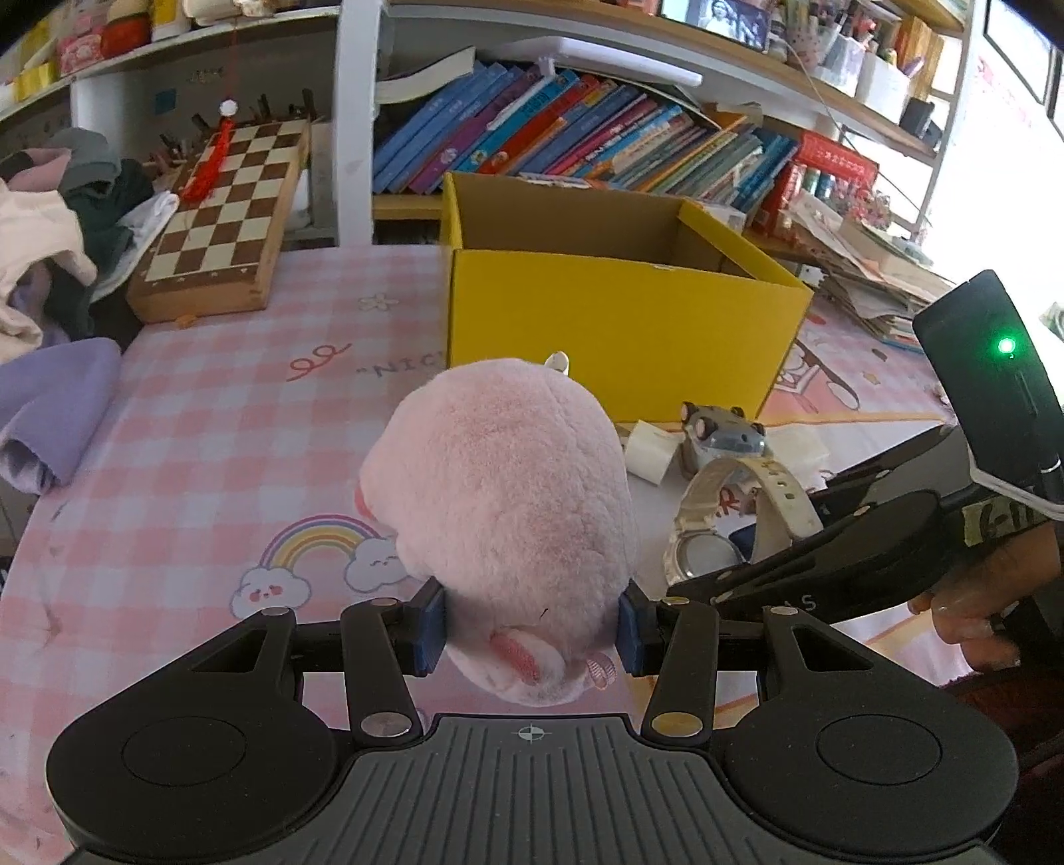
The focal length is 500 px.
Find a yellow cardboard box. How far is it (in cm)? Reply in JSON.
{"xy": [663, 307], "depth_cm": 27.6}
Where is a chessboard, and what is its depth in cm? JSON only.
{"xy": [212, 262], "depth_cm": 35.3}
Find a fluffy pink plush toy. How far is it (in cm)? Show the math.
Location: (497, 476)
Edges: (440, 582), (625, 466)
Size in the image = √((625 - 440)² + (582 - 466)²) = 218 px
Physical size ≈ 5.6 cm
Depth = focal length · physical size / size in the image = 500 · 5.6 / 218 = 12.8 cm
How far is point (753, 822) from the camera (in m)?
0.040
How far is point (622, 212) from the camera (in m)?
0.429
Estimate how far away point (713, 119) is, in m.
0.592
